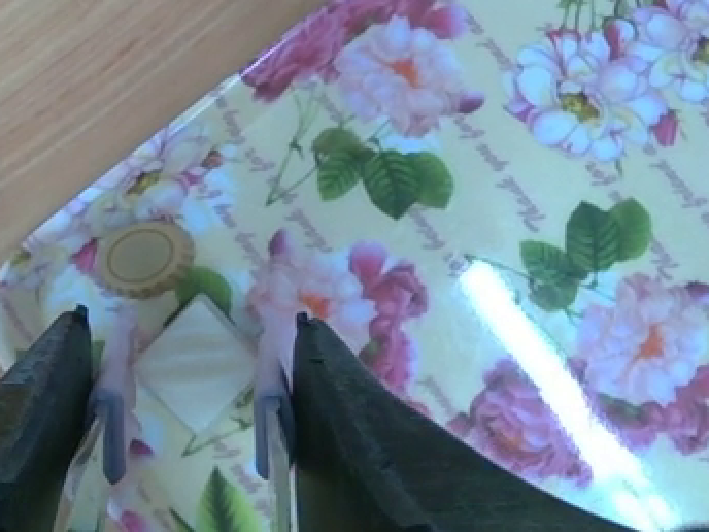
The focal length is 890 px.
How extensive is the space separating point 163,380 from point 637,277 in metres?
0.123

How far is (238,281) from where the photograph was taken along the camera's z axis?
228 millimetres

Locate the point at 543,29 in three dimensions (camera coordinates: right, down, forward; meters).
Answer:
(0.048, -0.062, 0.242)

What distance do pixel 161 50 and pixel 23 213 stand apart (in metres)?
0.057

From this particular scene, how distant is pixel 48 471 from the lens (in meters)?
0.088

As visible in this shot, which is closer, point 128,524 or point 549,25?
point 128,524

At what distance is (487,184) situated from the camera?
23.7cm

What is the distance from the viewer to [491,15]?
24.1cm

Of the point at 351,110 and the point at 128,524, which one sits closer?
the point at 128,524

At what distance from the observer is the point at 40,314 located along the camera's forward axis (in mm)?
219

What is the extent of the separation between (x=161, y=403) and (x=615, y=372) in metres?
0.114

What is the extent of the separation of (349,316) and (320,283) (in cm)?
1.1

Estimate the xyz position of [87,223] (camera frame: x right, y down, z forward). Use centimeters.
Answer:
(-6.7, -1.0, 21.5)

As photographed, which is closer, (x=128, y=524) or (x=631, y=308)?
(x=128, y=524)

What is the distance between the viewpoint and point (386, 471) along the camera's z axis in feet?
0.292

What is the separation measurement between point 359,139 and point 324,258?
3.2cm

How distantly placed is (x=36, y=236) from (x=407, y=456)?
0.474 feet

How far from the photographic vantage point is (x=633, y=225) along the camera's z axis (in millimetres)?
241

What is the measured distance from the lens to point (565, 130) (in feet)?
0.789

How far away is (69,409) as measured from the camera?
104 mm

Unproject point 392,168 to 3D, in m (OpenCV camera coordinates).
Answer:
(0.009, -0.025, 0.234)
